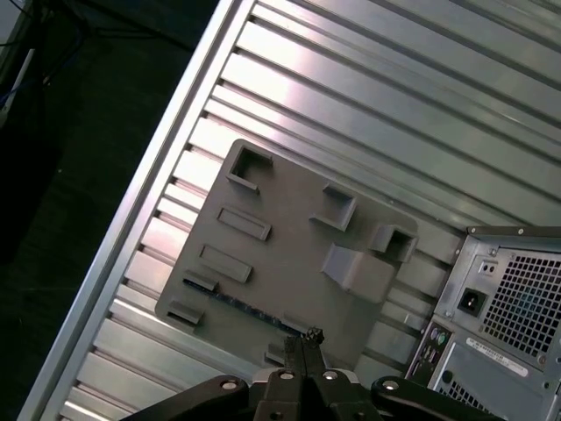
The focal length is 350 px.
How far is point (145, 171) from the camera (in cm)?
37.5
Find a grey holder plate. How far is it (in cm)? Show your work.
Position in the image: (285, 253)
Endpoints: (194, 225), (377, 311)
Size in pixels = sqrt((377 - 194)^2 + (311 - 225)^2) = 202 px
Real size ≈ 21.4 cm
Depth = focal length * real size / size in pixels = 350 * 21.4 / 202 = 37.1 cm
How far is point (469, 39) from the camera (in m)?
0.384
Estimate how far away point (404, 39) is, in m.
0.383
